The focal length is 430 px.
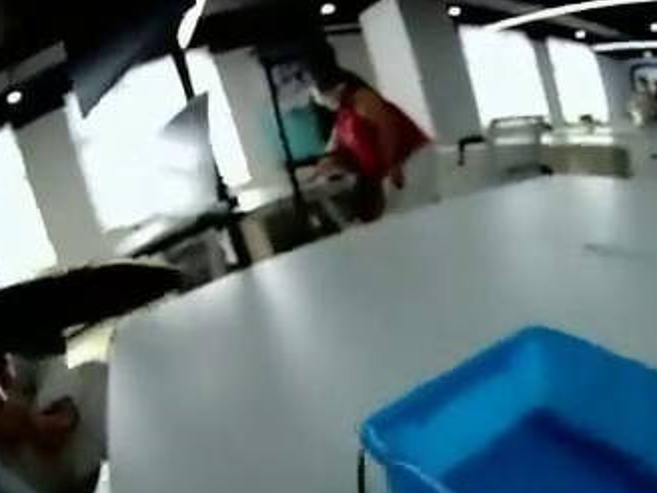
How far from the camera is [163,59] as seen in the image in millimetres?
3781

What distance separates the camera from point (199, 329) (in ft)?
1.71

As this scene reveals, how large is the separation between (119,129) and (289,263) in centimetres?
377.4

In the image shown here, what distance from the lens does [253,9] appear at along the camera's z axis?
388.0 cm

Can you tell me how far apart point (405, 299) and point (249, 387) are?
0.19 meters

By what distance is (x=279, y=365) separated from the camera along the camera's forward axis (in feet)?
1.20

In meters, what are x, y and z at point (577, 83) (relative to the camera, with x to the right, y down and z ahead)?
(3.310, -2.555, 4.959)

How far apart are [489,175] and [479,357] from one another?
5.213 feet

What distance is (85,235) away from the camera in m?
3.67

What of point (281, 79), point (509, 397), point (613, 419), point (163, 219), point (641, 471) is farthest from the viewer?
point (281, 79)

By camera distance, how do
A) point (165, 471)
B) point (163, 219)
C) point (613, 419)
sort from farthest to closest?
point (163, 219)
point (165, 471)
point (613, 419)

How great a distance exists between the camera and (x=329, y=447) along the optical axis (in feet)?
0.79

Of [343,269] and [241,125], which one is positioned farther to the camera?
[241,125]

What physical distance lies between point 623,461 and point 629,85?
270.57 inches

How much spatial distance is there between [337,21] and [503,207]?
13.811 feet

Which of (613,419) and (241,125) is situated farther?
(241,125)

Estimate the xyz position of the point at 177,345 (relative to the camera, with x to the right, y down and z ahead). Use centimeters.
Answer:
(-18.7, 11.3, 48.9)

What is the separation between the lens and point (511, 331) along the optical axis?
1.064 ft

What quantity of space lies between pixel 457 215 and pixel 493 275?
34.8 centimetres

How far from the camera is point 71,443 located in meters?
0.74

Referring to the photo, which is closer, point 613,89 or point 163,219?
point 163,219

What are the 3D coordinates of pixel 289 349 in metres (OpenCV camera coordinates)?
(-0.038, 0.097, 0.394)

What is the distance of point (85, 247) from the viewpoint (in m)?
3.68
